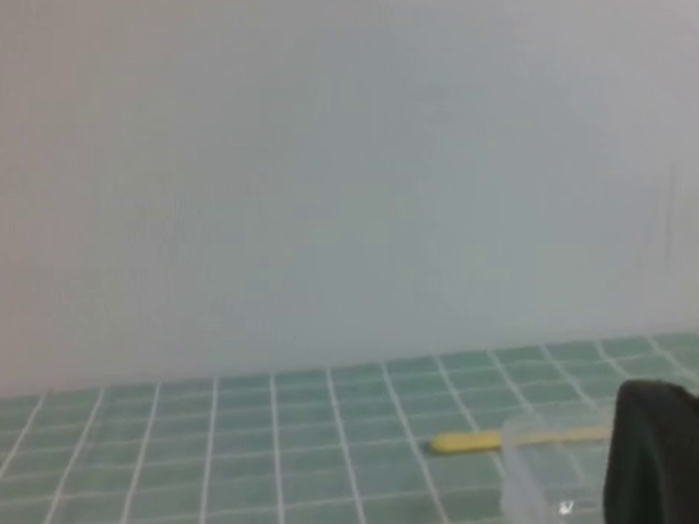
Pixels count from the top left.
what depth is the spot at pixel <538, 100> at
74.0 cm.
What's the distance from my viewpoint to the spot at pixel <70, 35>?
67.6 cm.
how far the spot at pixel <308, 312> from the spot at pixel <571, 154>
25.5 cm.
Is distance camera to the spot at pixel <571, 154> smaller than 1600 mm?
Yes.
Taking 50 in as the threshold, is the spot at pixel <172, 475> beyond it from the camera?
No.
